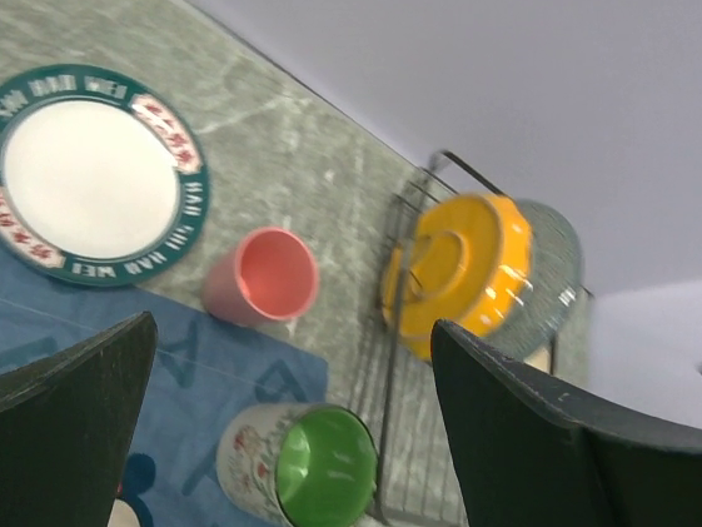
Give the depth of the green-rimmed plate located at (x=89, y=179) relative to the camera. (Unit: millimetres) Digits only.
433

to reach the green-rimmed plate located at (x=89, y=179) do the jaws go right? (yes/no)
no

